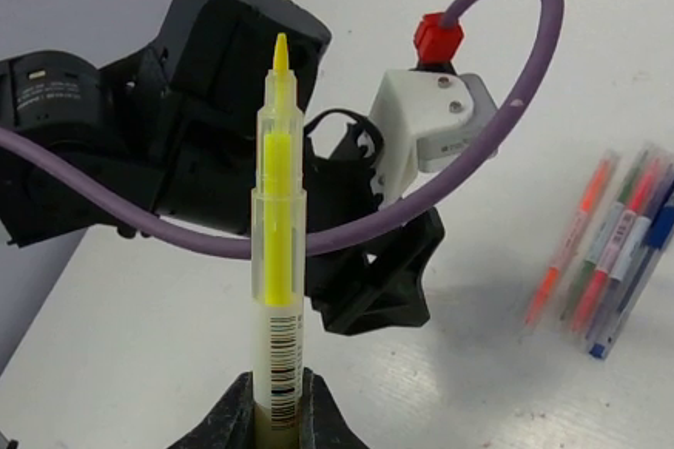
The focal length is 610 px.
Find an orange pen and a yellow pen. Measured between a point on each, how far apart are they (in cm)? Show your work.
Orange pen: at (562, 258), depth: about 43.5 cm
Yellow pen: at (278, 196), depth: about 11.2 cm
Gap in the image plane: about 19.2 cm
Depth gap = 43.5 - 11.2 = 32.3 cm
Distance = sqrt(gap in the image plane^2 + depth gap^2) = sqrt(19.2^2 + 32.3^2) = 37.6 cm
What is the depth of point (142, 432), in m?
0.598
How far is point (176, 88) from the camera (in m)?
0.267
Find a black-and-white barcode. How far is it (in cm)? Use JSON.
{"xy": [284, 327], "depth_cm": 11.4}
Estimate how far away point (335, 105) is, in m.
0.631
